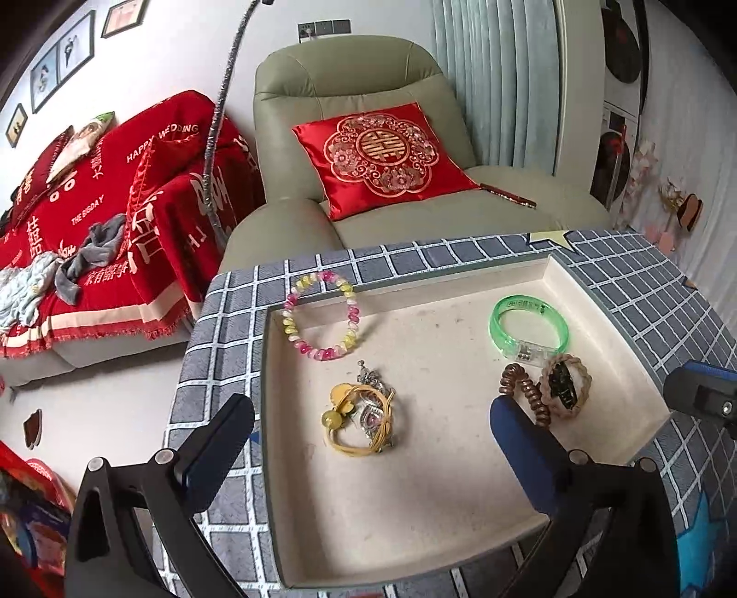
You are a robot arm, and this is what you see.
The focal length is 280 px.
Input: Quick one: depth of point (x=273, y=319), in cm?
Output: 22.8cm
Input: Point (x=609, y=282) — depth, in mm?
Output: 272mm
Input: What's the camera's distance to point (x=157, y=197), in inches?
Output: 19.5in
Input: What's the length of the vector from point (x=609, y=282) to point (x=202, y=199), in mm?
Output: 950mm
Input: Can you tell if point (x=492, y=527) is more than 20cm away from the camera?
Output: no
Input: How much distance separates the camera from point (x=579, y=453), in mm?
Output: 64mm
